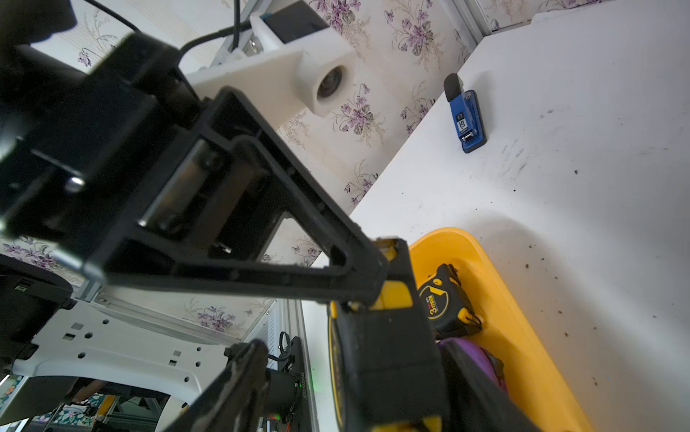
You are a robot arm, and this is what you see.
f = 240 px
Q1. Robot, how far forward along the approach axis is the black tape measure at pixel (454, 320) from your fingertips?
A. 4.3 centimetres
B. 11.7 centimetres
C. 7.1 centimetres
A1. B

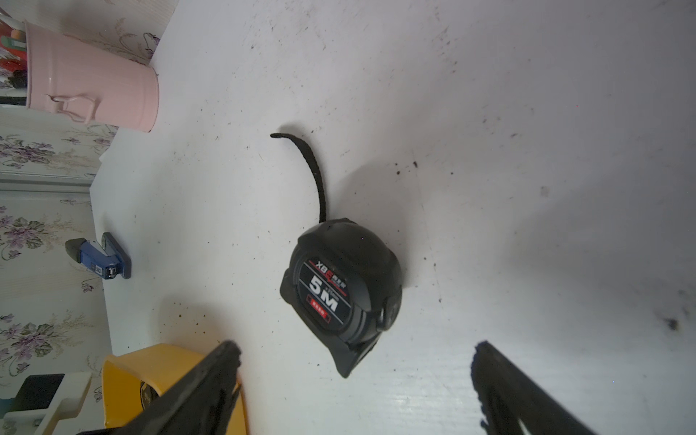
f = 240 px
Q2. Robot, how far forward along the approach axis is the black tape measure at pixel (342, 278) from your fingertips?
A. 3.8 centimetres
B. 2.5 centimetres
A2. A

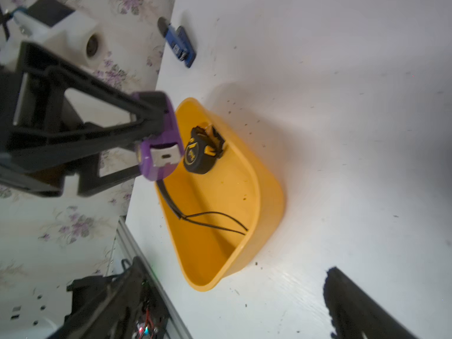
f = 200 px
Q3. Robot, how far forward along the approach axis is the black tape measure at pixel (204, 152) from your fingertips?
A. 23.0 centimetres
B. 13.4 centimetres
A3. A

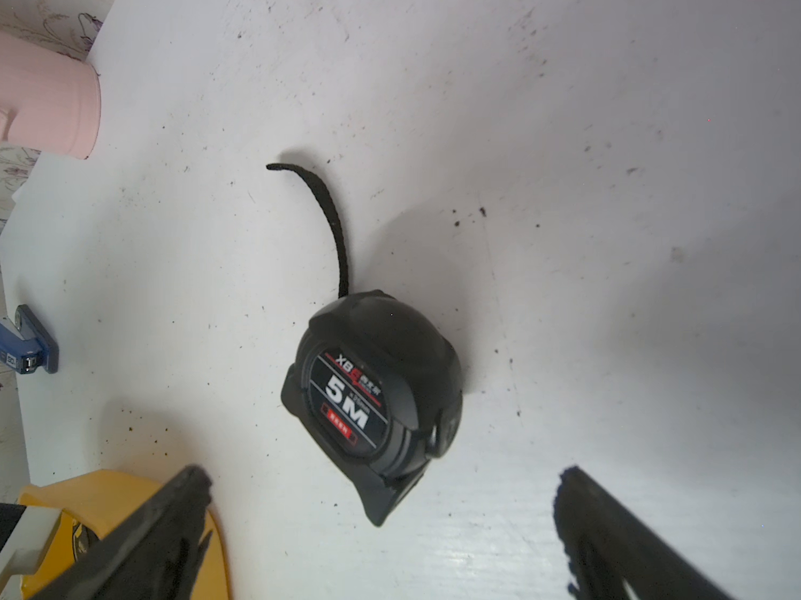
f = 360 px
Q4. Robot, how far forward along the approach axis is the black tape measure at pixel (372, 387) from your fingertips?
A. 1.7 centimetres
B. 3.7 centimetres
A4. B

